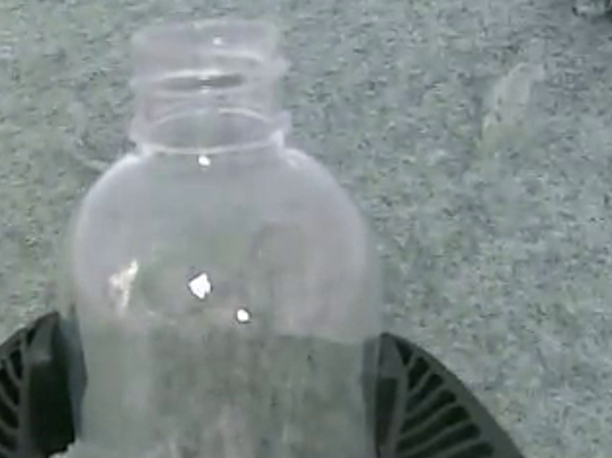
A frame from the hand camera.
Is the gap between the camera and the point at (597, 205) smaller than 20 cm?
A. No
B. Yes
A
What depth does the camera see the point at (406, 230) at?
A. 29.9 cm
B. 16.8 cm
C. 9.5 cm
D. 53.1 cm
A
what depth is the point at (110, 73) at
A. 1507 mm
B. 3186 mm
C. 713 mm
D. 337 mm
D
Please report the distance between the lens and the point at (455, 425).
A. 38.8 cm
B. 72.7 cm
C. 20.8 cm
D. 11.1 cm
D
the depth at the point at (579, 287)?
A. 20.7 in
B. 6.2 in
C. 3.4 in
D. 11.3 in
D
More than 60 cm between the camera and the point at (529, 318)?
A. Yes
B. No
B
